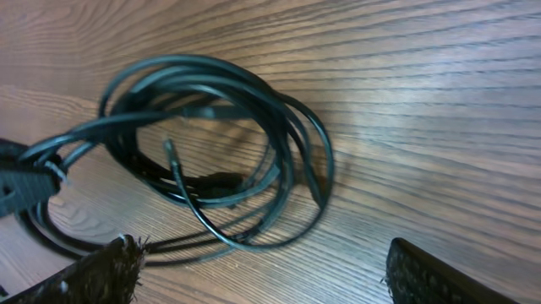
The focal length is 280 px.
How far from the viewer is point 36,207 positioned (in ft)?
0.433

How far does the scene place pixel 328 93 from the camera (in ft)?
0.659

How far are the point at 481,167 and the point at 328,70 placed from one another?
0.113 metres

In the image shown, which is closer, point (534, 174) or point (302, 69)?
point (534, 174)

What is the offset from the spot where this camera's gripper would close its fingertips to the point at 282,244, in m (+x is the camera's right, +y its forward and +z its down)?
(0.012, 0.131, 0.043)

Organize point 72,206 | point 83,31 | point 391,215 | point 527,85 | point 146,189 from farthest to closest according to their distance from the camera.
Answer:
point 72,206 → point 83,31 → point 146,189 → point 391,215 → point 527,85

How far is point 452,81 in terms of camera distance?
0.162 metres

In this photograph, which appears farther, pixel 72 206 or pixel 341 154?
pixel 72 206

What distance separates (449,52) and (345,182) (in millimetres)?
104

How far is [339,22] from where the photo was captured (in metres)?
0.193

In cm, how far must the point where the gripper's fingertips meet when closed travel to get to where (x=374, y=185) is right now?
12.0

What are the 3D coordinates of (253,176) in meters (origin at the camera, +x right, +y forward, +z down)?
(-0.013, 0.237, 0.022)

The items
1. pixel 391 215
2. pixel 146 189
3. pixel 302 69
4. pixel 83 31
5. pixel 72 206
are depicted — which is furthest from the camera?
pixel 72 206

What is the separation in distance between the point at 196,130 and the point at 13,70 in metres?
0.455

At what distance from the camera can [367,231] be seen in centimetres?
19.3

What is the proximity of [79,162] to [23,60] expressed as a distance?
0.233m

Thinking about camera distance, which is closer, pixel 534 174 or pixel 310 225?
pixel 534 174

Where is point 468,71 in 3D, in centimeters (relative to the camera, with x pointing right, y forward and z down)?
(11.7, 15.8, -4.6)

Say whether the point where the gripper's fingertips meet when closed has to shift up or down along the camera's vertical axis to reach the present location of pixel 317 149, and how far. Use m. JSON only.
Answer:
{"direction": "up", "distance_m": 0.036}

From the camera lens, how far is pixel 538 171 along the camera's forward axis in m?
0.146

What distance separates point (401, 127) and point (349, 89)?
43 mm

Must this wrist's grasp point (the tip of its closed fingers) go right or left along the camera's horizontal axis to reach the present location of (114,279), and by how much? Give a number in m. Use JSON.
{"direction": "left", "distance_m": 0.044}

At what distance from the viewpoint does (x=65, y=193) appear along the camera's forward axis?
1.358 feet

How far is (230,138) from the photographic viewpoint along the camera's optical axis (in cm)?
24.9

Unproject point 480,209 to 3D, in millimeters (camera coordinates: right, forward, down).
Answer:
(125, 159, 34)

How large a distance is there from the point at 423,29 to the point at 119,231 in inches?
15.02

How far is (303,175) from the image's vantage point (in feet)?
0.705
